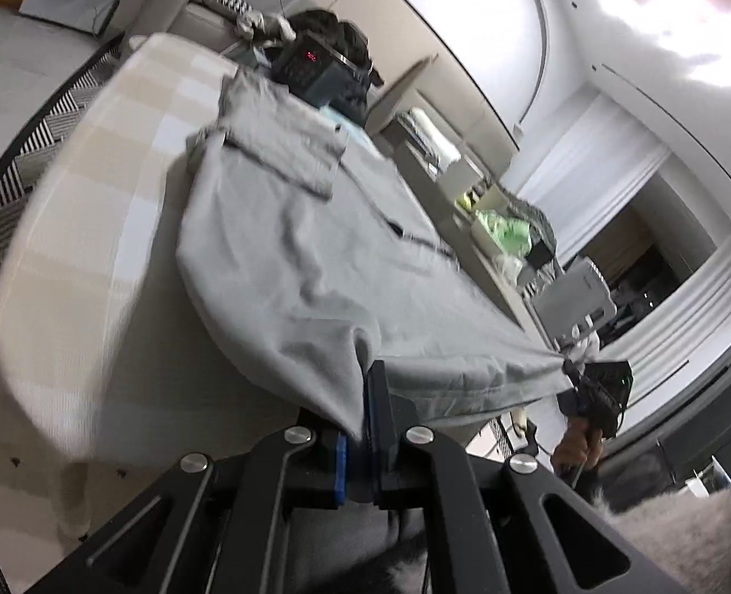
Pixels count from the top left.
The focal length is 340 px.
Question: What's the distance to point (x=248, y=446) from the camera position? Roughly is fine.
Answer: 19 cm

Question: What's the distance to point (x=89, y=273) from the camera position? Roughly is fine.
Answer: 16 cm

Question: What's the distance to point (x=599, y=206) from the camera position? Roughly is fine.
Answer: 313 cm

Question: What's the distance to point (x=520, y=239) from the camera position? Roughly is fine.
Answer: 86 cm

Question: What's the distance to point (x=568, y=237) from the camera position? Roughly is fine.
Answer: 337 cm

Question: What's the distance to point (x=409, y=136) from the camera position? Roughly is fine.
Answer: 257 cm

